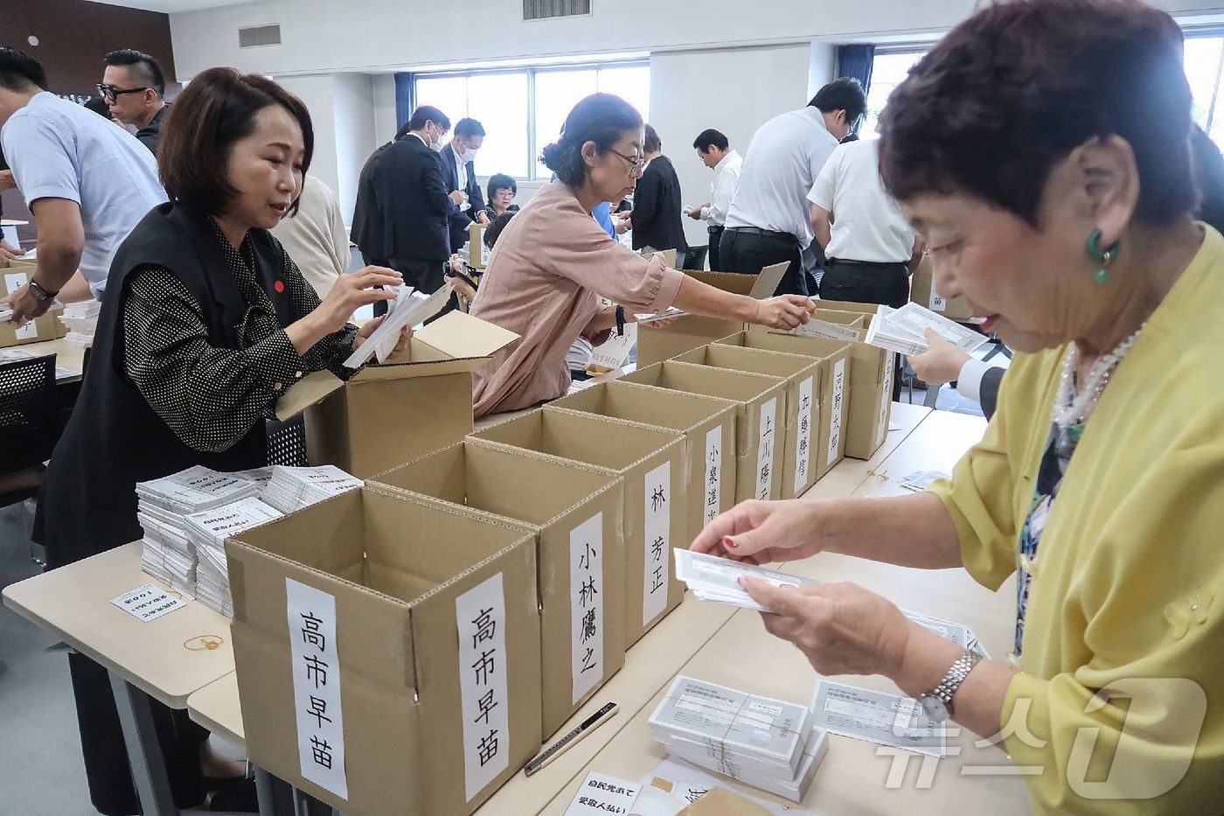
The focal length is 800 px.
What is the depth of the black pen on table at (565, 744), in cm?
98.0
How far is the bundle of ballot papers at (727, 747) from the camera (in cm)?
93.8
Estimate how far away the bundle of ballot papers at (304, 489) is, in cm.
133.1
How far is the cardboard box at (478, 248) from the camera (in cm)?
548.0
